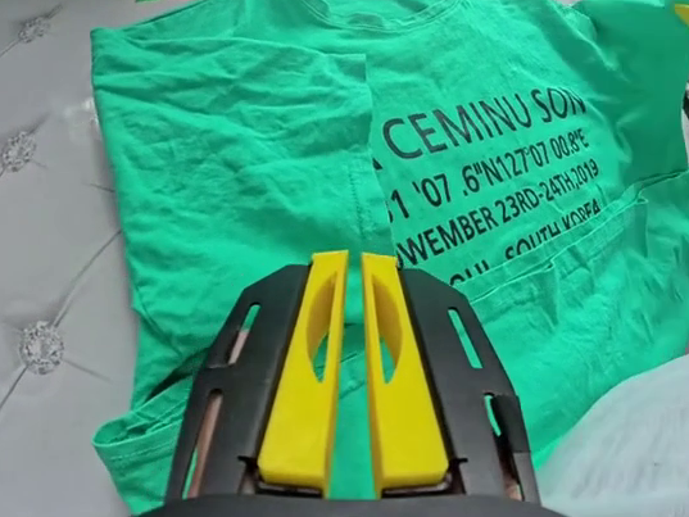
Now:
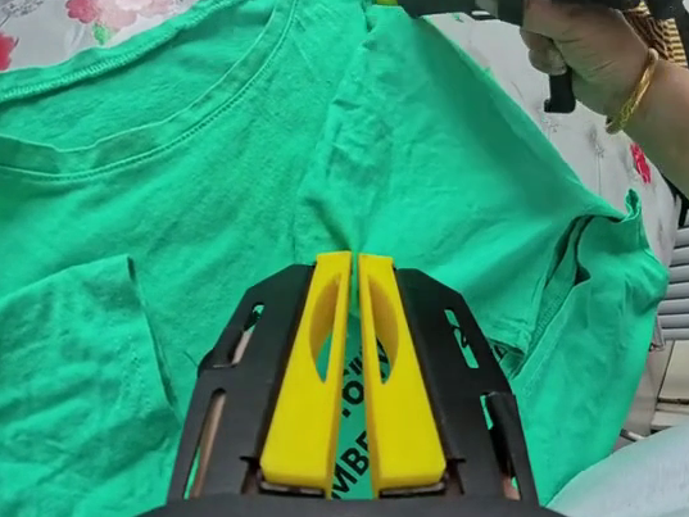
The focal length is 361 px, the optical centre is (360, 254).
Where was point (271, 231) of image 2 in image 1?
[439, 82]
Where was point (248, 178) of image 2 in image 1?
[430, 56]
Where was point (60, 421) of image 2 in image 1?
[291, 111]
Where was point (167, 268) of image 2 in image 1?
[380, 74]
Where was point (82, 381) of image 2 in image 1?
[318, 95]
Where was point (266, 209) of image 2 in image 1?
[437, 72]
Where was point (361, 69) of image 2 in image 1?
[496, 34]
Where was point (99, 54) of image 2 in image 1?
out of view
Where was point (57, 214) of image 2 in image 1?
[321, 33]
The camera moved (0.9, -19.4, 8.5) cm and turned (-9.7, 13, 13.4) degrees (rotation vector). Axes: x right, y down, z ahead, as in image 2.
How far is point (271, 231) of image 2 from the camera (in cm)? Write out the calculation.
Match in image 1: (439, 82)
Lens distortion: too large to triangulate
Estimated depth ≈ 18.6 cm
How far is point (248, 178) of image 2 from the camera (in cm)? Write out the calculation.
Match in image 1: (430, 56)
Lens distortion: too large to triangulate
Estimated depth ≈ 18.4 cm
